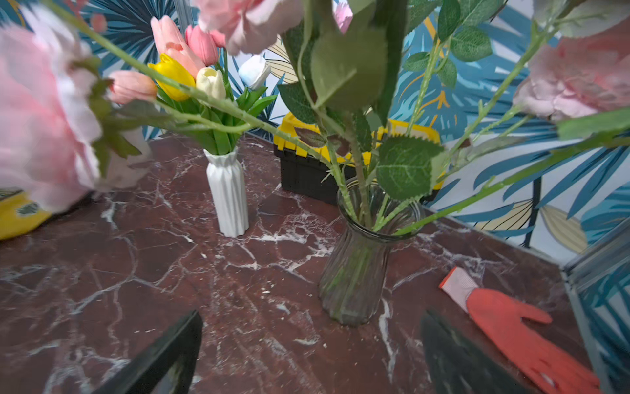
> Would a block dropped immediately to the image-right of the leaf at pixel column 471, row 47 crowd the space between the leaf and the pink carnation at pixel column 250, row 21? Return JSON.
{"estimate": "no"}
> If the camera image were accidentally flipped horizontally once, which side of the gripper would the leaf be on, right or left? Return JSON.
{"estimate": "left"}
